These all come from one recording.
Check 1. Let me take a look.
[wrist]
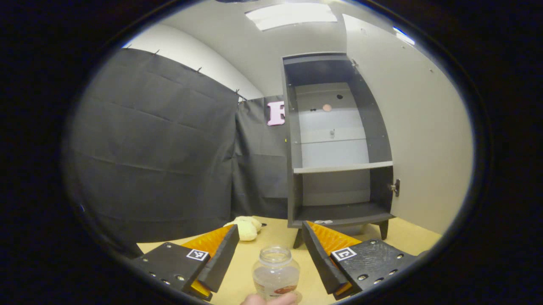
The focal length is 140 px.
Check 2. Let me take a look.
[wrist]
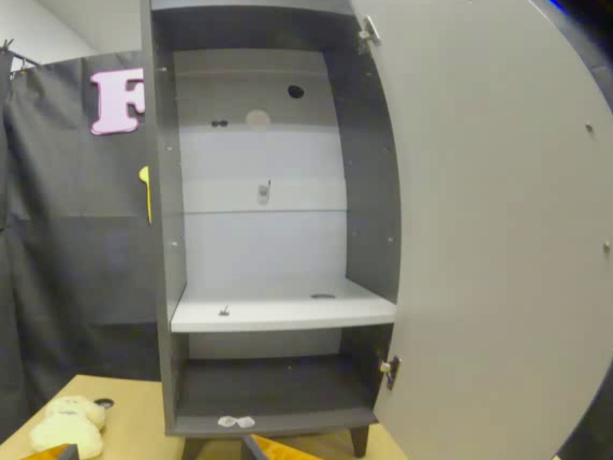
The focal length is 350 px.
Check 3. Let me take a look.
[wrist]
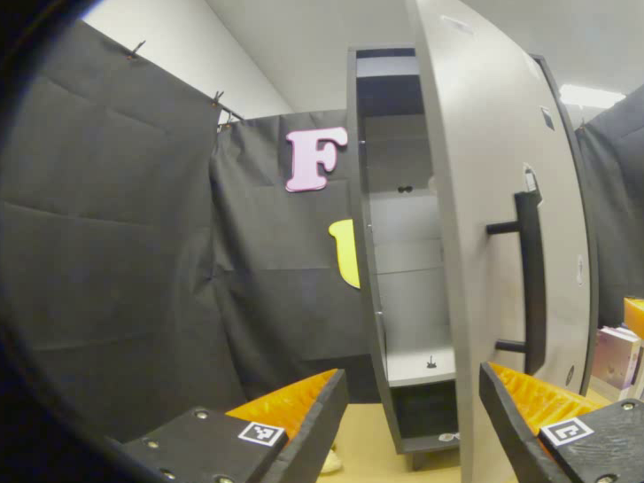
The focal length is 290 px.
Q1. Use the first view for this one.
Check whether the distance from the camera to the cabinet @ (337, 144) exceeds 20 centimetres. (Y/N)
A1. Y.

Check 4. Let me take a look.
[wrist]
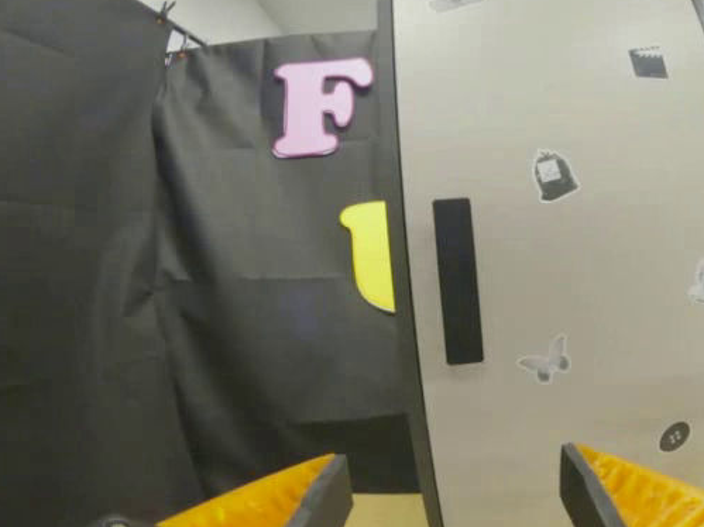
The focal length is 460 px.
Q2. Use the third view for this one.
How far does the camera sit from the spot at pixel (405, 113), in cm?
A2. Roughly 58.4 centimetres.

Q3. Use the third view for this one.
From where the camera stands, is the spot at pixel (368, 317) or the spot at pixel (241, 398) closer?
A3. The spot at pixel (368, 317) is closer.

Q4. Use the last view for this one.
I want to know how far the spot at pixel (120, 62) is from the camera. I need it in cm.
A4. Somewhere near 85.8 centimetres.

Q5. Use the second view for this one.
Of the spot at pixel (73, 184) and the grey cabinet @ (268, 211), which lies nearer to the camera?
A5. The grey cabinet @ (268, 211) is the nearer one.

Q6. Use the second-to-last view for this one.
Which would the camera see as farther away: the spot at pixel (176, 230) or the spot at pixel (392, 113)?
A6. The spot at pixel (176, 230).

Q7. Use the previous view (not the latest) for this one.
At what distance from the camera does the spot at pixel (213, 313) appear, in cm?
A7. It's 93.5 centimetres away.

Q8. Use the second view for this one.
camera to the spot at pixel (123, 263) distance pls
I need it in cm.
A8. It's 86.5 centimetres away.

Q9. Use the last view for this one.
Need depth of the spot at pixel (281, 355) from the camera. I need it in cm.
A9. That's 95.7 centimetres.

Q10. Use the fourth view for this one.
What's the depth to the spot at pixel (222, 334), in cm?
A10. Close to 96.9 centimetres.

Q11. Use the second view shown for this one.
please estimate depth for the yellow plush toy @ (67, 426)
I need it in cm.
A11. The depth is 36.8 centimetres.

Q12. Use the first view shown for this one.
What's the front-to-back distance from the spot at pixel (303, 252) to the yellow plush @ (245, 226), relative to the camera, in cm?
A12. 9.2 centimetres more distance.

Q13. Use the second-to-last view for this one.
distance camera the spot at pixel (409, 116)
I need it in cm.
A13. The camera is 59.3 centimetres from the spot at pixel (409, 116).

